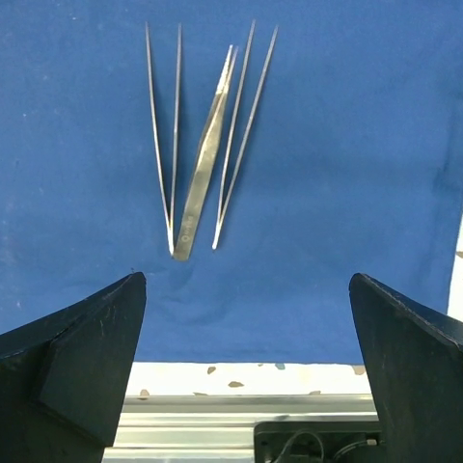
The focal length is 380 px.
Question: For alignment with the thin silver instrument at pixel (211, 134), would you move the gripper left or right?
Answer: Left

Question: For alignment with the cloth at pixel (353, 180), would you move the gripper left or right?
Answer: Right

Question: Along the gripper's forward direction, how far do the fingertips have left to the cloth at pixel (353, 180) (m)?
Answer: 0.089m

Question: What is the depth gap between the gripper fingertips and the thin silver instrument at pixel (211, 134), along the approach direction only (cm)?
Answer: 10.0cm

